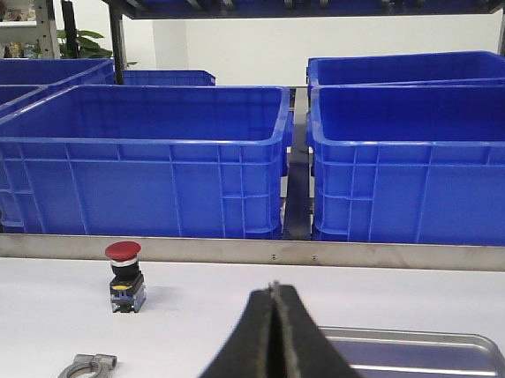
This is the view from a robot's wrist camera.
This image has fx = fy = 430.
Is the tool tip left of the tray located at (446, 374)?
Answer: yes
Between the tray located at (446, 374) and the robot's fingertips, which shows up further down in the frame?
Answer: the tray located at (446, 374)
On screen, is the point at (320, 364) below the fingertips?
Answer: yes
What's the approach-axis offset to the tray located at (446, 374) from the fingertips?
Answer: approx. 222 mm
